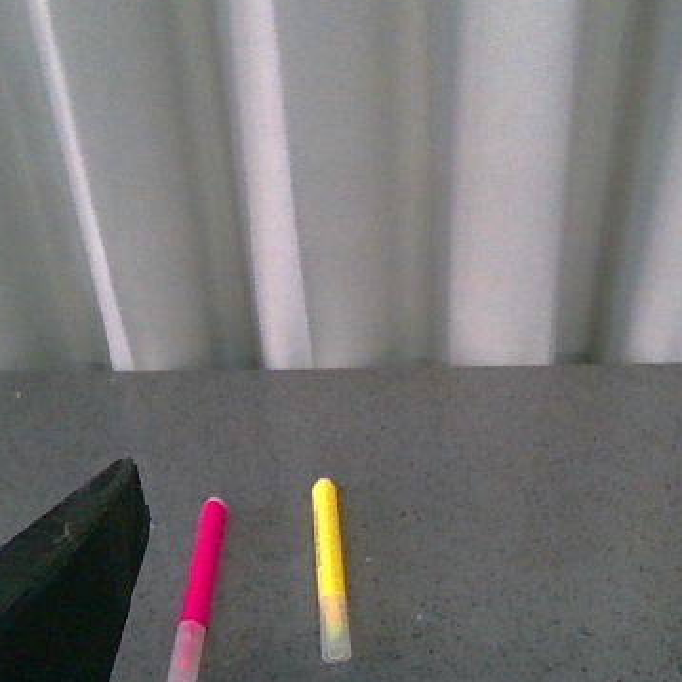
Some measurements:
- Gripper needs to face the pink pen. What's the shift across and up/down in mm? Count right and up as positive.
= -113, -283
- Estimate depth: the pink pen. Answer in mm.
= 436
